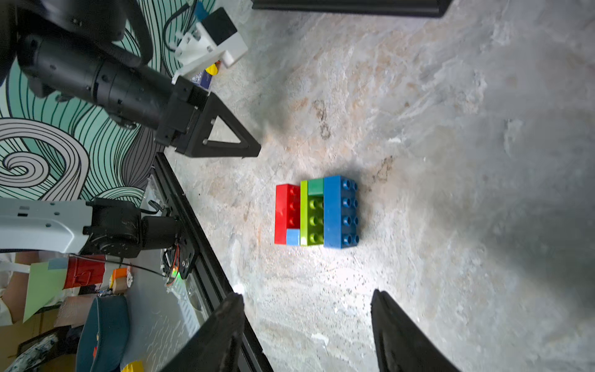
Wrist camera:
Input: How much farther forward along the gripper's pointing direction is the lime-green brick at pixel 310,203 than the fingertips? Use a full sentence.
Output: The approach-axis offset between the TCP and the lime-green brick at pixel 310,203 is 4.6 inches.
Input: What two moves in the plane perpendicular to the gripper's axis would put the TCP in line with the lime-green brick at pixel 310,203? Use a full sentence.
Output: The alignment correction needed for the lime-green brick at pixel 310,203 in the tool frame is 0.3 inches right and 0.9 inches down.
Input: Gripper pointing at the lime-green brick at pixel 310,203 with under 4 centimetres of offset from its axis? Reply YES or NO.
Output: YES
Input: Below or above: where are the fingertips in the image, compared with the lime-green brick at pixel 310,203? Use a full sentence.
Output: In the image, the fingertips are below the lime-green brick at pixel 310,203.
